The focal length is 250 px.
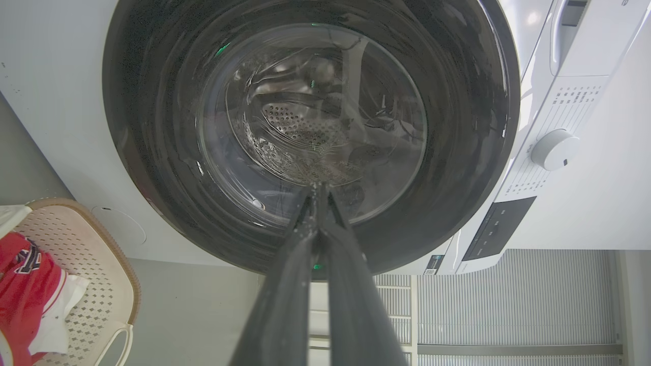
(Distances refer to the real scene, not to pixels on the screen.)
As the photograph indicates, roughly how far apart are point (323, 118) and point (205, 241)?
0.281 meters

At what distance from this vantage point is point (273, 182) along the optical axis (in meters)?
0.444

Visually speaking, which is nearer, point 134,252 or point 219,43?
point 219,43

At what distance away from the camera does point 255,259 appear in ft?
1.408

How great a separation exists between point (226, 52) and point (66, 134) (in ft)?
1.095

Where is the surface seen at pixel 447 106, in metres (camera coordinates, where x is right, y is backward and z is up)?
(0.145, -0.297, 0.082)

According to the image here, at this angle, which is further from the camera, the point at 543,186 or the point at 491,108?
the point at 543,186

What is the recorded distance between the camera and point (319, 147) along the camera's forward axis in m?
0.407

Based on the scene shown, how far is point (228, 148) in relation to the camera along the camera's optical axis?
0.397 metres

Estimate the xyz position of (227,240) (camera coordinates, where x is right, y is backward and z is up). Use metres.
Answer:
(-0.165, -0.419, -0.111)

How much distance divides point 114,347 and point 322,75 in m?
0.598

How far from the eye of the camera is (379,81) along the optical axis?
32.1cm

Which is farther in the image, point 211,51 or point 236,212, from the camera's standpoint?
point 236,212

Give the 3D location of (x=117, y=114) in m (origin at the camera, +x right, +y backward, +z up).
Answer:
(-0.271, -0.315, 0.079)

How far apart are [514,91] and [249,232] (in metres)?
0.413

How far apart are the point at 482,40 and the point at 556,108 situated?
18.1 centimetres

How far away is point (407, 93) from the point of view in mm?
308

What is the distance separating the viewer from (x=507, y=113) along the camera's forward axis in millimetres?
274

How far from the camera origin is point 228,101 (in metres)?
0.357

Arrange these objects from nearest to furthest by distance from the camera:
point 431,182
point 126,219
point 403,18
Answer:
point 403,18
point 431,182
point 126,219

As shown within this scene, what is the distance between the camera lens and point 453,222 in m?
0.360

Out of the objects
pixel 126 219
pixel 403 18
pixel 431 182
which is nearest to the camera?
pixel 403 18

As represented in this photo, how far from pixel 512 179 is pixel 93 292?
78.2 centimetres
